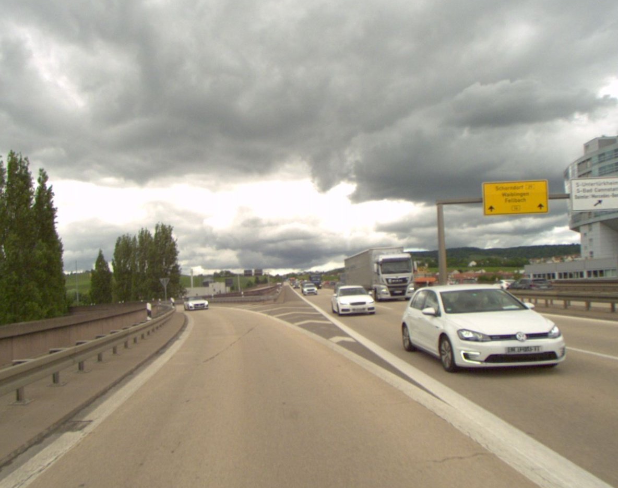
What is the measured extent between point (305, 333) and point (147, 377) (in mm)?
7532

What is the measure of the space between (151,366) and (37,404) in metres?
4.03

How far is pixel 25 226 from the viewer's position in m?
41.1

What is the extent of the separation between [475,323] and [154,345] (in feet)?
32.5

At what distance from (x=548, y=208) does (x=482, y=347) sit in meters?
30.8

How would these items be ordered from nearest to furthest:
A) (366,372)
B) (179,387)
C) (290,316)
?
(179,387)
(366,372)
(290,316)

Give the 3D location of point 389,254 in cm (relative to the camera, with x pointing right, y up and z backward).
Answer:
(579, -90, -3575)

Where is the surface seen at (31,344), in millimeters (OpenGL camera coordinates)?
(-5544, -1996, -8889)

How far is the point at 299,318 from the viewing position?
918 inches

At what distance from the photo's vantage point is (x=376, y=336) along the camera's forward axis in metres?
14.4

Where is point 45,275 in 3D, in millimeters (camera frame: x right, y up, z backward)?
(-22507, -2675, -38668)

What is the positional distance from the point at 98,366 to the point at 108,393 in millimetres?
2727

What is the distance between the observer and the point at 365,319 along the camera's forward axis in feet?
68.6

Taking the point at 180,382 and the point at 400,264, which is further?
the point at 400,264

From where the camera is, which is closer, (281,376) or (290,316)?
(281,376)

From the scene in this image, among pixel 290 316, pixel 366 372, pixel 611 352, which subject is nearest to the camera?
pixel 366 372

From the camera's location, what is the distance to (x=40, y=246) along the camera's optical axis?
3886 centimetres

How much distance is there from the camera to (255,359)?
1110 cm

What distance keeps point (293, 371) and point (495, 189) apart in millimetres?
30754

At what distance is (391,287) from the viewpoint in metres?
34.9

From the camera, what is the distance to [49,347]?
9.73 metres

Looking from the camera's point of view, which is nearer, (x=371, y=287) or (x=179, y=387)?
(x=179, y=387)

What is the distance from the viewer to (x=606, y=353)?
9.76 m
